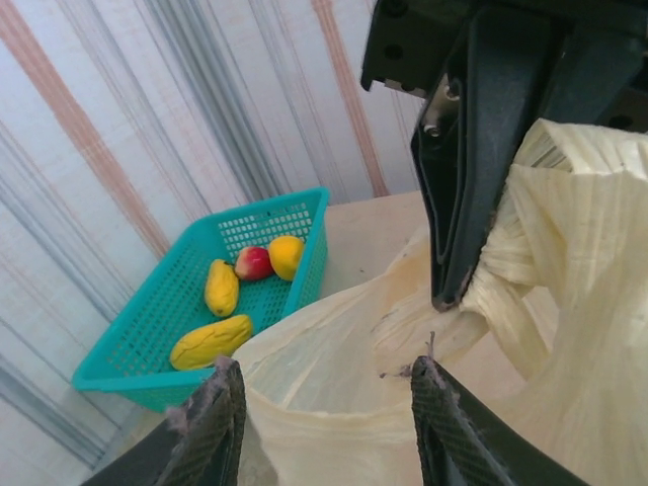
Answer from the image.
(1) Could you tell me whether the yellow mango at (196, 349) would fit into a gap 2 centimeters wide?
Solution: nope
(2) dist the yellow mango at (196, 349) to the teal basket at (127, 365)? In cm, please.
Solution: Best guess: 8.5 centimeters.
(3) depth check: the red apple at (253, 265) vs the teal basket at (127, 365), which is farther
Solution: The red apple, I'd say.
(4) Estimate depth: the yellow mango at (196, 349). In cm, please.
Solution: 50.6 centimeters, roughly.
